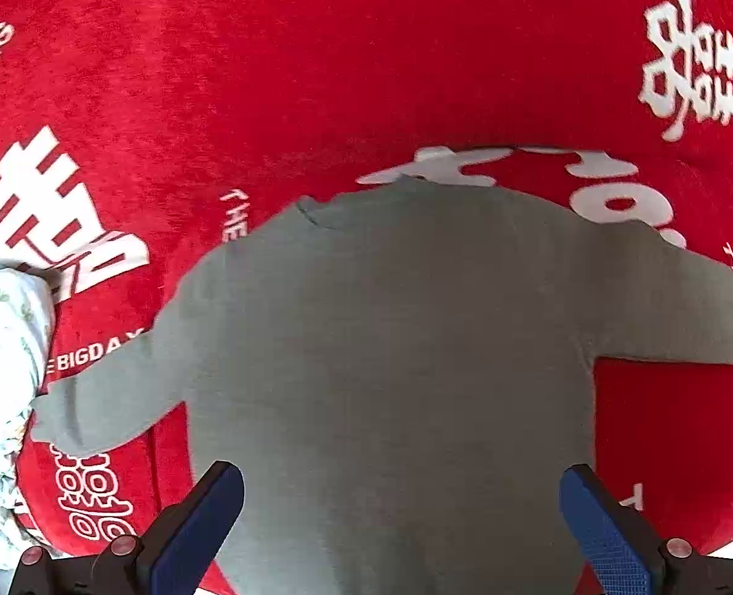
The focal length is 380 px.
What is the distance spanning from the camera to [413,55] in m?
0.282

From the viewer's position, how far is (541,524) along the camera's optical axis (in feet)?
0.874

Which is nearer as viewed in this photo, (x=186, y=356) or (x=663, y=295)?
(x=663, y=295)

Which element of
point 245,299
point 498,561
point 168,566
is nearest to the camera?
point 168,566

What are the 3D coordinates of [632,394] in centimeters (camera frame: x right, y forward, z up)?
(25.0, 28.5, -8.3)

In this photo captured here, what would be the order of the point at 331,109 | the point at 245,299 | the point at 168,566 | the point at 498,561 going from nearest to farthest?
the point at 168,566 → the point at 498,561 → the point at 331,109 → the point at 245,299

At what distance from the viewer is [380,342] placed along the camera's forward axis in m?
0.350

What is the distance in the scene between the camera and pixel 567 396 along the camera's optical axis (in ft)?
0.956

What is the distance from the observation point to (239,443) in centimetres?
35.1

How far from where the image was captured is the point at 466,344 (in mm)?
330

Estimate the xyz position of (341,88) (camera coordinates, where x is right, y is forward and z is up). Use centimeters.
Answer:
(-2.6, 31.1, 19.2)

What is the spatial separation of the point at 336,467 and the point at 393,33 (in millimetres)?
387

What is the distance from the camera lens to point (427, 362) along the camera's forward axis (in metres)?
0.333

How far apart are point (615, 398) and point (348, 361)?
0.840 ft

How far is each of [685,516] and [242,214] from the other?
62.6 cm

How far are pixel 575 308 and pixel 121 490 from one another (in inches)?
23.22

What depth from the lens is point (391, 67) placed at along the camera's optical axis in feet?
0.964

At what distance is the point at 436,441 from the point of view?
30.9cm

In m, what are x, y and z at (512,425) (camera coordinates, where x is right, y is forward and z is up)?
(0.126, 0.297, -0.108)

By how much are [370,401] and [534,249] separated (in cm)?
21.4

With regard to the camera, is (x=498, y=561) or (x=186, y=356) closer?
(x=498, y=561)

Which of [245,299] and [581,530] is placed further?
[245,299]

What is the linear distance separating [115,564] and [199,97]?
14.69 inches
